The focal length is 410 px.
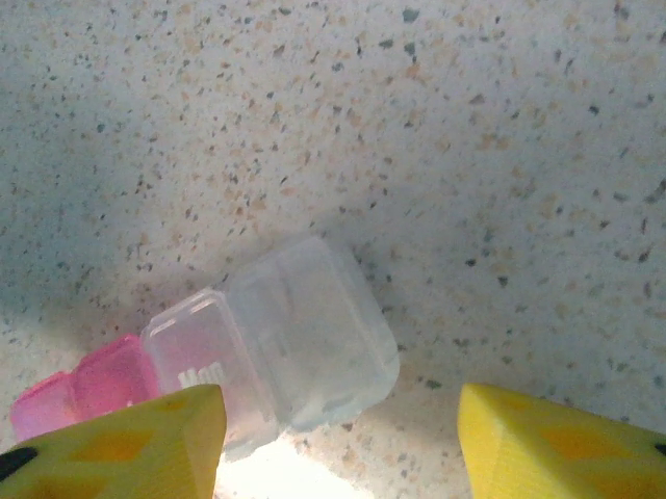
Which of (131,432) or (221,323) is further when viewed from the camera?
(221,323)

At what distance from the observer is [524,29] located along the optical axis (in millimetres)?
97

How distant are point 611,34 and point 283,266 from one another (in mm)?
92

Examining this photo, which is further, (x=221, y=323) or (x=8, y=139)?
(x=8, y=139)

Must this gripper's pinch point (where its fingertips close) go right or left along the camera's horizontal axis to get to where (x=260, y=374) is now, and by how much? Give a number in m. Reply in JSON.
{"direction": "left", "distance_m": 0.019}

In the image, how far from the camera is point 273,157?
0.12 m

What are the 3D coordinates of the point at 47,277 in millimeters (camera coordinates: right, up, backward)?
(-107, -9, -150)

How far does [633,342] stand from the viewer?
8.9 centimetres

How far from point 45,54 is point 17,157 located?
0.04m

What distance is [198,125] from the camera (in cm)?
12.8

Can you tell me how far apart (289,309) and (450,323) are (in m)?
0.04

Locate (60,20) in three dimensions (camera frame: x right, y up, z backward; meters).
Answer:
(-0.102, 0.087, -0.150)

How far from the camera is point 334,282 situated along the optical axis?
0.324ft

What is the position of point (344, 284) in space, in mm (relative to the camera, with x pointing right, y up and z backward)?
(3, -7, -99)

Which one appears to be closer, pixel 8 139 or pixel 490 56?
pixel 490 56

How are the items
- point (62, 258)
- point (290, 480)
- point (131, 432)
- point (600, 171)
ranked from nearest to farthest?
point (131, 432) → point (600, 171) → point (290, 480) → point (62, 258)

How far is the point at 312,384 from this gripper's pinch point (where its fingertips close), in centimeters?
0.8

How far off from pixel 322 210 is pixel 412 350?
1.77 inches

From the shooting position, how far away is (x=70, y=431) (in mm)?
69

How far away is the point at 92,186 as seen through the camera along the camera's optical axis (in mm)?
143

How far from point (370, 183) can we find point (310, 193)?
0.02 meters

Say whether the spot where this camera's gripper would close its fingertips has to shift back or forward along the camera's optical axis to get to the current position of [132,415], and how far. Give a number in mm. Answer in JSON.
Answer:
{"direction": "back", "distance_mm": 19}

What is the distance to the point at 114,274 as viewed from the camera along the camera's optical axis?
139mm

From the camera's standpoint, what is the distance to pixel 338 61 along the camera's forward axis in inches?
4.45

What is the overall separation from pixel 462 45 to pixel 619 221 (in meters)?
0.06

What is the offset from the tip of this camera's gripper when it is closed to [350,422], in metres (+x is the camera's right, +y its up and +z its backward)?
(0.003, -0.011, -0.017)

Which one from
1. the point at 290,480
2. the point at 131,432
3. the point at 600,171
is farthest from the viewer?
the point at 290,480
